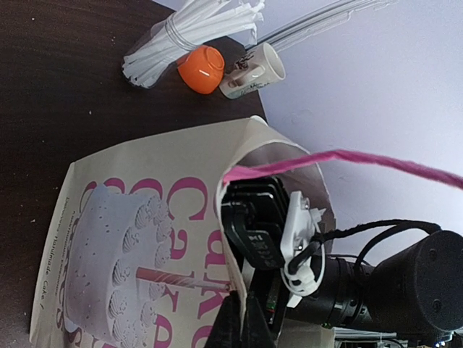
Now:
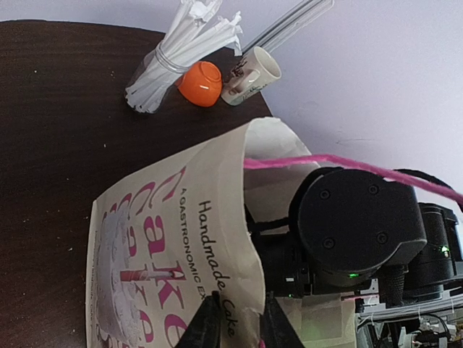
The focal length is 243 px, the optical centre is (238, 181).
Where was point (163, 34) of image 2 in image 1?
[172, 10]
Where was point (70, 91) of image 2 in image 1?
[65, 47]
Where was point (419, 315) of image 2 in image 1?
[381, 340]
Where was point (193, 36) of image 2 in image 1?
[211, 13]
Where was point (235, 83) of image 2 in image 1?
[237, 75]
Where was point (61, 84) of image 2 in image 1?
[57, 38]
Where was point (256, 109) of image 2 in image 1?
[251, 107]
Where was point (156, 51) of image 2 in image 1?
[167, 22]
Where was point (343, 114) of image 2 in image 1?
[338, 128]
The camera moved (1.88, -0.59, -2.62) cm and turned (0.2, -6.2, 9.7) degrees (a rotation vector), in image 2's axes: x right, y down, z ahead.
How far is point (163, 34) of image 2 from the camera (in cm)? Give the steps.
Match in image 1: (172, 10)
Lens distortion: too large to triangulate
Depth by eye ~ 50.5 cm
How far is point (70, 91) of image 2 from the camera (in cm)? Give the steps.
Match in image 1: (65, 47)
Lens distortion: too large to triangulate
Depth by eye ~ 30.5 cm
